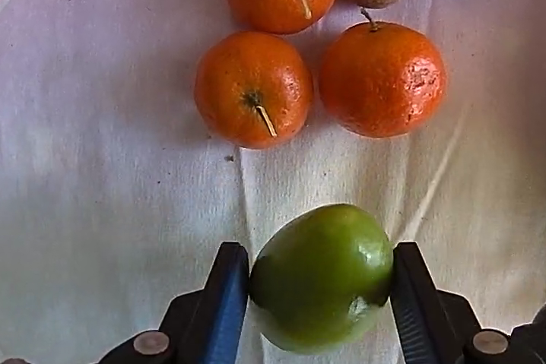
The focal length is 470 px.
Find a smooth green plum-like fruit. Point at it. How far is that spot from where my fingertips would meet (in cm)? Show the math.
Where the fingertips would meet: at (313, 257), depth ≈ 13.1 cm
Smooth green plum-like fruit: at (321, 278), depth ≈ 10.3 cm
Forward = object depth - fingertip depth = 10.3 - 13.1 = -2.8 cm
Right of the fingertips ≈ 0.2 cm
Down from the fingertips ≈ -0.2 cm
Distance = sqrt(forward^2 + right^2 + down^2) = sqrt((-2.8)^2 + 0.2^2 + (-0.2)^2) = 2.8 cm
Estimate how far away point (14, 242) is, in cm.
12.2
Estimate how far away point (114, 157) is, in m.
0.126
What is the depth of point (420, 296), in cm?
9.3
